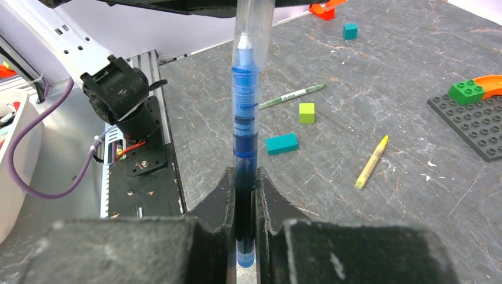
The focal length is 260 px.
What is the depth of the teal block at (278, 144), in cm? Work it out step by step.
Physical size ≈ 5.0 cm
Edges: (266, 147), (297, 140)
Size in pixels = √((297 - 266)² + (147 - 140)²) = 32 px
Depth = focal length × physical size / size in pixels = 260 × 5.0 / 32 = 40.6 cm
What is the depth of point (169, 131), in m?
0.495
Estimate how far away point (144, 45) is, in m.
0.685
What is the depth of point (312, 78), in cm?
51.6
